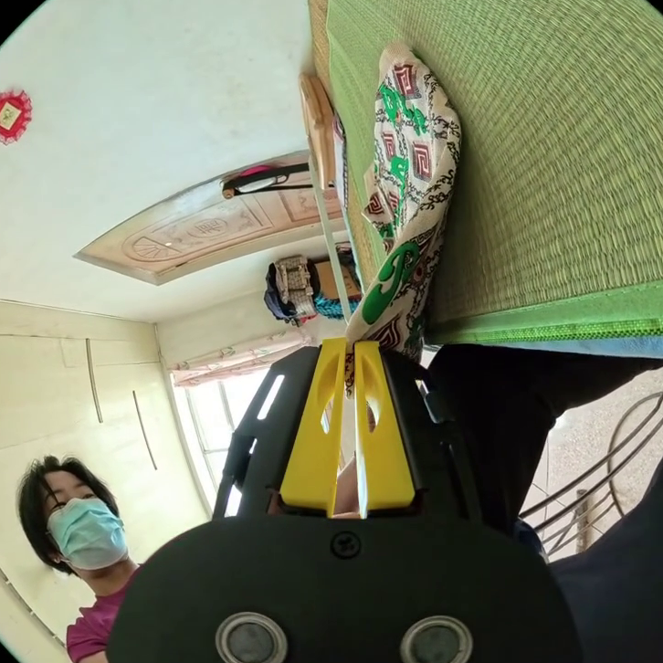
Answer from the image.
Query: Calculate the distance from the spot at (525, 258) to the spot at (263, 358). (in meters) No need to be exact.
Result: 3.26 meters
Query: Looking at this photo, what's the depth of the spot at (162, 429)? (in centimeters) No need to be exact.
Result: 309 centimeters
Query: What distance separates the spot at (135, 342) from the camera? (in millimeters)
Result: 2938 millimeters
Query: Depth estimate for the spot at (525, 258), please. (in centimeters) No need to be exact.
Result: 13 centimeters
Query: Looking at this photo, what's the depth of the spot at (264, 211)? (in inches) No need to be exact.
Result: 70 inches
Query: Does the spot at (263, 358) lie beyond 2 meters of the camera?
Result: yes
